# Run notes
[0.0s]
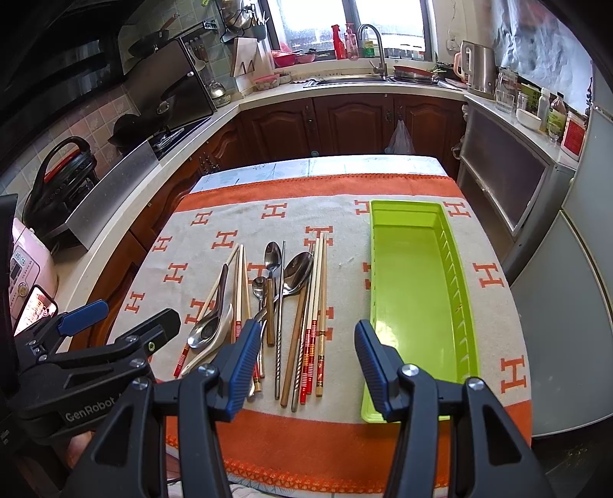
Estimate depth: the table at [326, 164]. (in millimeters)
The camera is 532 millimetres from the table at [326, 164].
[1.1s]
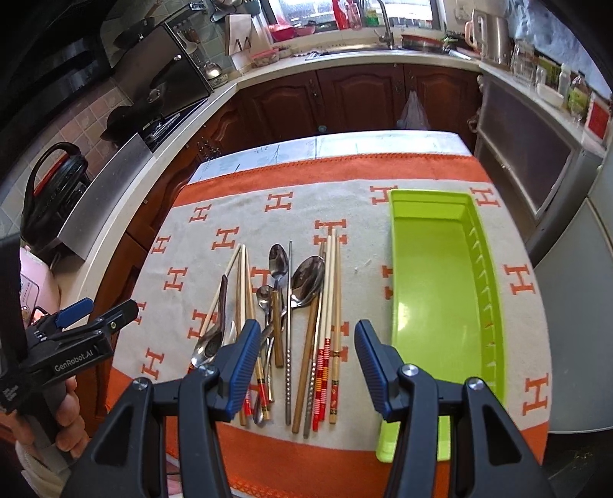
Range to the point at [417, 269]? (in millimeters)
Depth: 261 millimetres.
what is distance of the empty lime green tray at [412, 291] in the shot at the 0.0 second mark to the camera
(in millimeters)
It's 285 millimetres away.
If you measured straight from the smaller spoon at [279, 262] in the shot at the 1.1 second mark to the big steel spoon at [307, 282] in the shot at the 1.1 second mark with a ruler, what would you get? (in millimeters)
I'd say 43 millimetres.
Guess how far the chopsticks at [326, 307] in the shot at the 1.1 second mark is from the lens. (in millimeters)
Its depth is about 265 millimetres.
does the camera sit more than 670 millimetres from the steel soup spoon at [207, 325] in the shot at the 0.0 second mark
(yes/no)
no
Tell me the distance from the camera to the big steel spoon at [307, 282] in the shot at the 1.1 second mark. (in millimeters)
I'd say 275 millimetres.
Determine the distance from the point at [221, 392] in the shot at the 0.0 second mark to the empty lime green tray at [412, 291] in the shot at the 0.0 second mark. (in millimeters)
approx 273 millimetres
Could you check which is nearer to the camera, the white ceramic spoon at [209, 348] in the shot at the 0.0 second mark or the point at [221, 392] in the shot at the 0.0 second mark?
It's the point at [221, 392] in the shot at the 0.0 second mark.
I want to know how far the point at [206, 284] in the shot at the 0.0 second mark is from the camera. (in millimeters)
Roughly 357 millimetres.
